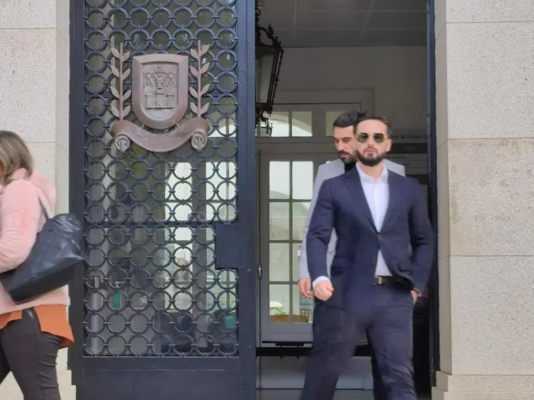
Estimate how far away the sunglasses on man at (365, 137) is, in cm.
243.4
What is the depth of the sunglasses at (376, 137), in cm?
243.4
